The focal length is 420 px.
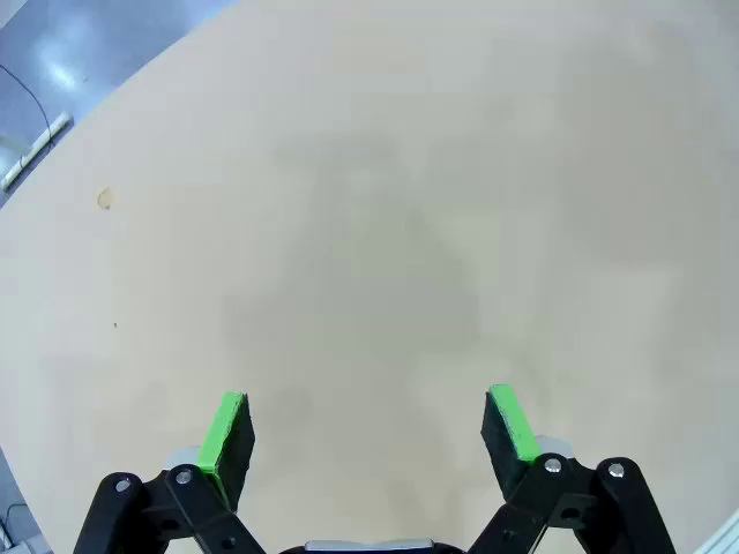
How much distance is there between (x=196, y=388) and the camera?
263 mm

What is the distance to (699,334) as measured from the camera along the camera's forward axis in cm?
22.7

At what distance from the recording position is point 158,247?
10.96 inches

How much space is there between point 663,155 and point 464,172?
0.157 metres

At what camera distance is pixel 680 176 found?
24.0 centimetres

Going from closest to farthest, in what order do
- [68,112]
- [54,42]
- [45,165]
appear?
[45,165] → [68,112] → [54,42]

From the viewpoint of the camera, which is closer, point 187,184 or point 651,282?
point 651,282

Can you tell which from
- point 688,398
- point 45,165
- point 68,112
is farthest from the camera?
point 68,112

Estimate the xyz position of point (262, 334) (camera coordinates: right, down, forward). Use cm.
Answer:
(-6.7, 3.1, 26.2)

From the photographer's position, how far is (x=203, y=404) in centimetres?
26.1

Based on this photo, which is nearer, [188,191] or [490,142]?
[490,142]

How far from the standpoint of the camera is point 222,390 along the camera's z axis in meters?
0.261

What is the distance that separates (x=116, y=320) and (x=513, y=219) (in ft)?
0.953

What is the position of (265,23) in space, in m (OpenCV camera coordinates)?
(-0.085, -0.216, 0.292)

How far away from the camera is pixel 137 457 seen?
0.862ft

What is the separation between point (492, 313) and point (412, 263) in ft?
0.189

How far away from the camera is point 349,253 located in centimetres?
26.1

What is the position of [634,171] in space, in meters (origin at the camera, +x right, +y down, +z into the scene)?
(0.187, -0.080, 0.245)

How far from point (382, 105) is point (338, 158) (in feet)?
0.162

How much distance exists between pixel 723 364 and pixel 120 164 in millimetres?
491

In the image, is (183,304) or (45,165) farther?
(45,165)

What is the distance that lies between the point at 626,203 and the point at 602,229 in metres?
0.029

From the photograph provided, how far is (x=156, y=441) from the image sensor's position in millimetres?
262
